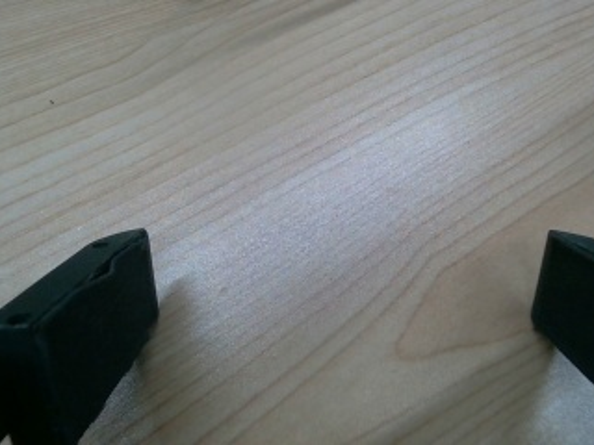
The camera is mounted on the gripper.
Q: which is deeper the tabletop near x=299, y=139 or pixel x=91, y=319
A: The tabletop near x=299, y=139, it's more distant.
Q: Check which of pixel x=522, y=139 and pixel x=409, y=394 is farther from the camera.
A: Pixel x=522, y=139 lies farther out.
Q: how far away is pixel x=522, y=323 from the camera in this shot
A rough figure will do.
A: I'd estimate 10 cm.
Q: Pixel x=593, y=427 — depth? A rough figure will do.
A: Looks like 9 cm.
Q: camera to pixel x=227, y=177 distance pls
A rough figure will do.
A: The depth is 12 cm.
